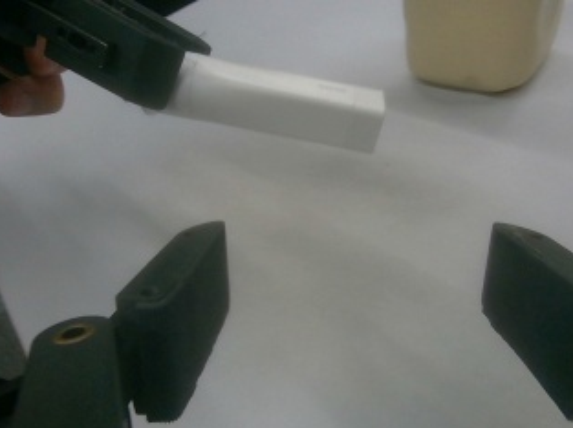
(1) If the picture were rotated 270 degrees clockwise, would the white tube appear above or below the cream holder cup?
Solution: Below.
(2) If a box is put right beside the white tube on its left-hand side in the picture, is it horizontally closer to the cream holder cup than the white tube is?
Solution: No.
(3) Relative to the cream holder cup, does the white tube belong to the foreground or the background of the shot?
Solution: The foreground.
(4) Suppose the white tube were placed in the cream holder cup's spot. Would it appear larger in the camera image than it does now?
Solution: No.
